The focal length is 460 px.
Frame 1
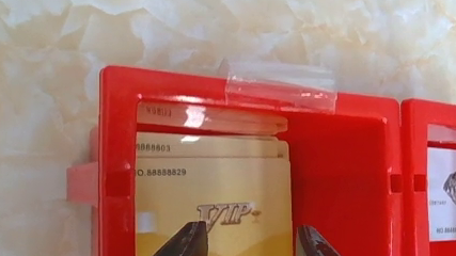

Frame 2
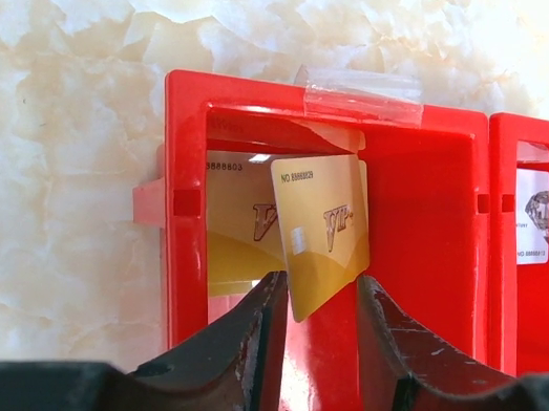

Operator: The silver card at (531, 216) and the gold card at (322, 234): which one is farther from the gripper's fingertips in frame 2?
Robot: the silver card
